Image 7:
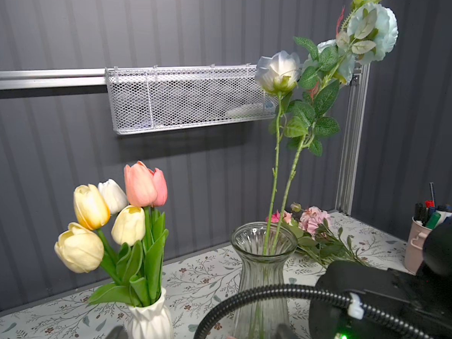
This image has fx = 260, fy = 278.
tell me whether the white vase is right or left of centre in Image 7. left
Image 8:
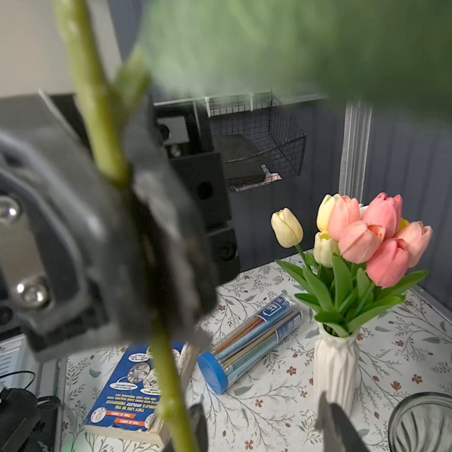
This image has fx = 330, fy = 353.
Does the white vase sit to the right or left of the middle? right
